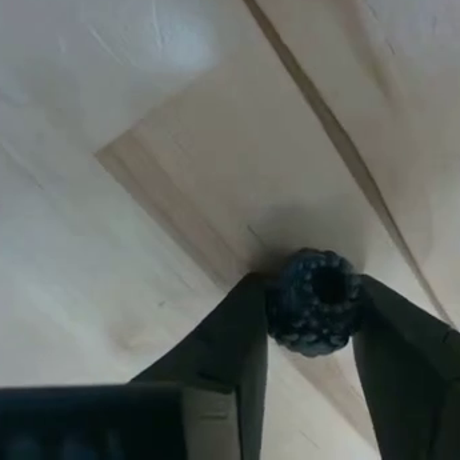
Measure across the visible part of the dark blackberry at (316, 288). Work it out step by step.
Actual size ≈ 2.4 cm
Edges: (304, 354), (324, 251)
Size in the image = √((324 − 304)² + (354 − 251)²) = 105 px
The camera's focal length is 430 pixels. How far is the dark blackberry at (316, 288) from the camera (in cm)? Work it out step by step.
Distance = focal length × actual size ÷ size in the image = 430 × 2.4 ÷ 105 = 9.8 cm
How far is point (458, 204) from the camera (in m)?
0.105
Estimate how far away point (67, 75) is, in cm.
8.8
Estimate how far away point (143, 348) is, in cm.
12.7
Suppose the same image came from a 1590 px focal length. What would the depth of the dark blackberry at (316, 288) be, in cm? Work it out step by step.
Distance = focal length × actual size ÷ size in the image = 1590 × 2.4 ÷ 105 = 36.3 cm
